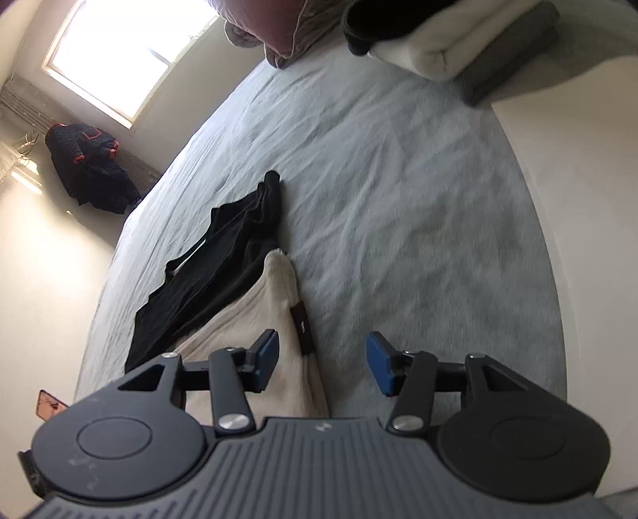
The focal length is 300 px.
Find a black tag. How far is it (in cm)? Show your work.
Location: (298, 312)
Opposite edges: (296, 304), (308, 354)
Span in the image = sqrt((308 - 296)^2 + (354 - 304)^2) = 51 px
True span: about 3.4 cm
Distance = focal length * true span / span in the image = 300 * 3.4 / 51 = 20.0 cm
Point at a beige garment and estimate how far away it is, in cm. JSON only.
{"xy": [293, 391], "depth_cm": 16.8}
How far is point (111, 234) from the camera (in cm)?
214.7
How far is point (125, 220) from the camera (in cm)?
219.1
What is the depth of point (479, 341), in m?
0.119
